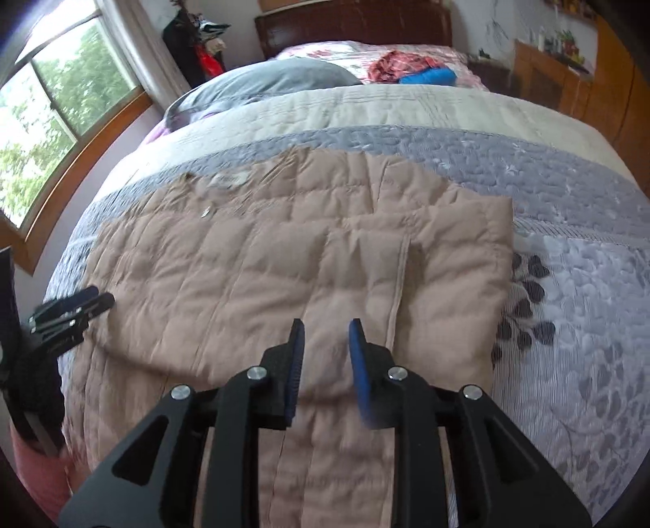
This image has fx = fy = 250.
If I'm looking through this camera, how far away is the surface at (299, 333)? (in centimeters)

10.8 centimeters

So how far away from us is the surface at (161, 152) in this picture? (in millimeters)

458 millimeters

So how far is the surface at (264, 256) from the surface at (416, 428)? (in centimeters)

15.0 centimeters

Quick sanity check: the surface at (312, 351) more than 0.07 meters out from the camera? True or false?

true

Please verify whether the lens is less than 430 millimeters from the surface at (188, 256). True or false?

true

